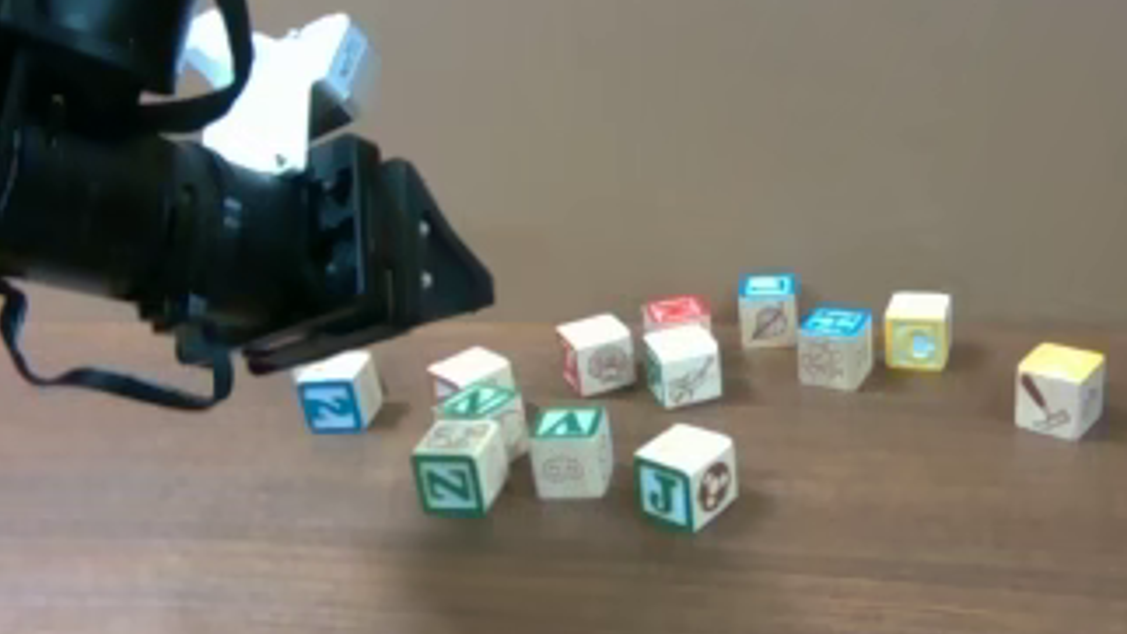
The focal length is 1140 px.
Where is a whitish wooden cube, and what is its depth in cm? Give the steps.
Position in the image: (684, 467)
Opposite edges: (686, 425), (686, 527)
Span in pixels = 527 - 425 = 102 px
Actual span ≈ 4.2 cm
Distance from the camera = focal length * actual span / span in pixels = 1140 * 4.2 / 102 = 46.9 cm
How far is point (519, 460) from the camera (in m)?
0.53
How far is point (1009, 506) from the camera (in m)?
0.46
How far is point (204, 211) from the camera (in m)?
0.36
